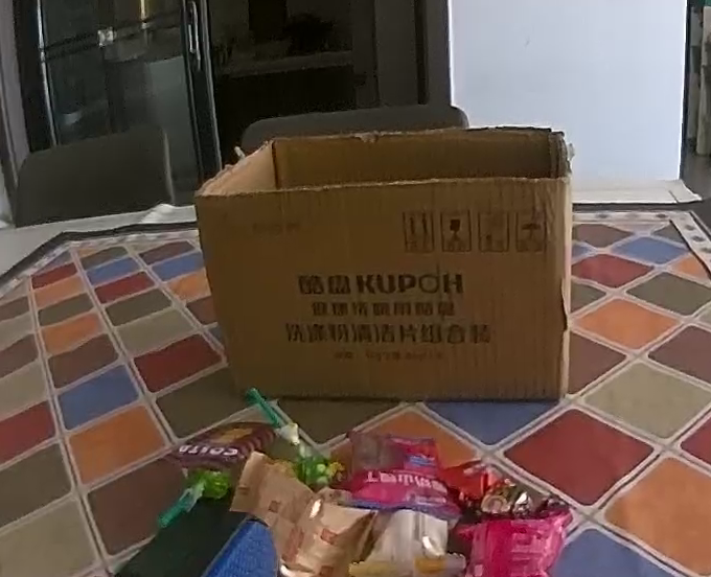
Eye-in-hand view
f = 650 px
[request] Can you see whether the spot at (273, 469) or the spot at (18, 503) is farther from the camera?
[a] the spot at (273, 469)
[b] the spot at (18, 503)
[reply] [b] the spot at (18, 503)
[request] Can you see whether the spot at (329, 354) or the spot at (410, 501) is farther from the camera?
[a] the spot at (329, 354)
[b] the spot at (410, 501)
[reply] [a] the spot at (329, 354)
[request] Can you see whether the spot at (499, 432) or the spot at (665, 143) is farther from the camera?
[a] the spot at (499, 432)
[b] the spot at (665, 143)
[reply] [b] the spot at (665, 143)
[request] Find the distance between the spot at (329, 354) and the spot at (499, 432).
[a] 11.9 cm
[b] 5.6 cm
[reply] [a] 11.9 cm
[request] Distance of the spot at (348, 301) from the lens?
[a] 137.5 cm
[b] 59.8 cm
[c] 90.7 cm
[d] 39.4 cm
[reply] [d] 39.4 cm
[request] Please give distance of the spot at (18, 503) from the spot at (410, 501).
[a] 27.2 cm
[b] 57.2 cm
[reply] [a] 27.2 cm
